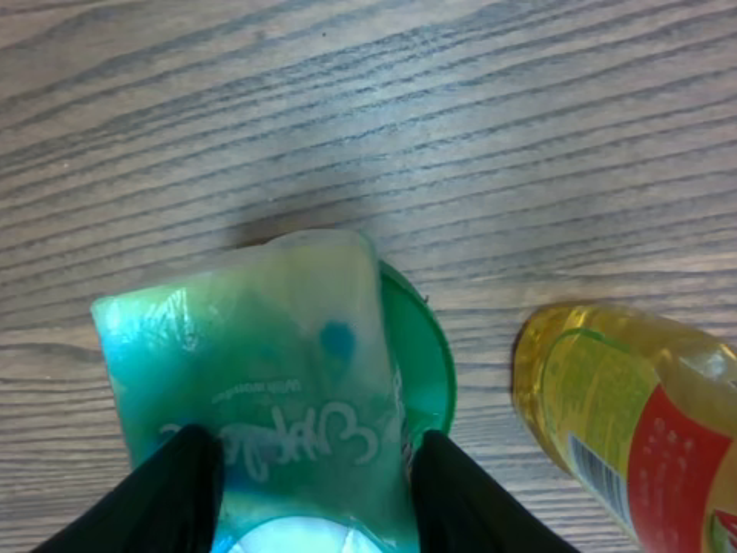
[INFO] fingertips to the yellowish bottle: 8.5 cm
